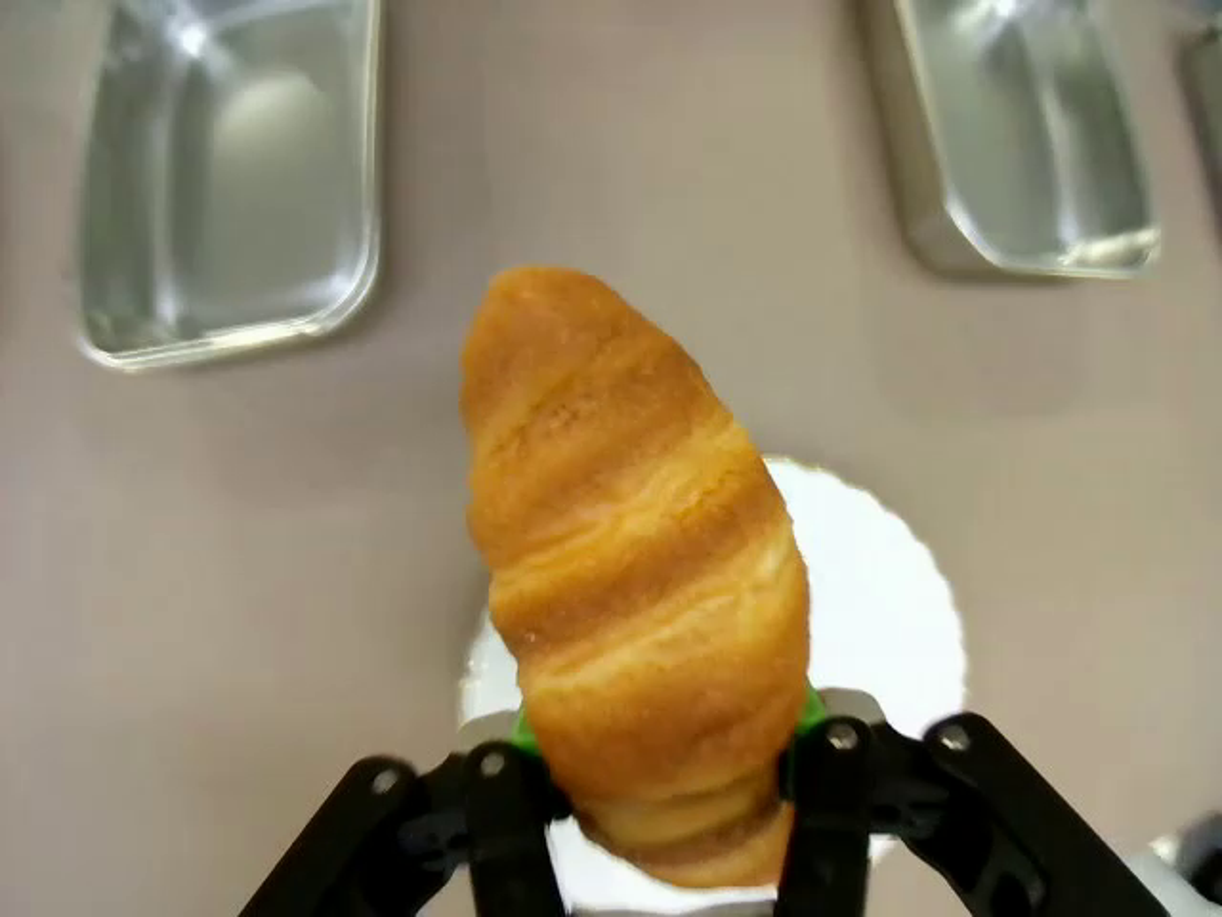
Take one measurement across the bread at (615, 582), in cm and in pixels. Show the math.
Physical size ~ 4.9 cm
Endpoints: (491, 614), (793, 537)
Size in pixels = sqrt((793 - 491)**2 + (614 - 537)**2) = 312 px
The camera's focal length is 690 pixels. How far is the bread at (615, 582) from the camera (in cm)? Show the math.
Distance = focal length * physical size / size in pixels = 690 * 4.9 / 312 = 10.8 cm
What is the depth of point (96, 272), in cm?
20.8
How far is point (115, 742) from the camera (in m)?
0.27
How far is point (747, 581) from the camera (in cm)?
10.1
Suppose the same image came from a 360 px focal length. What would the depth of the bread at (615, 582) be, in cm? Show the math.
Distance = focal length * physical size / size in pixels = 360 * 4.9 / 312 = 5.7 cm
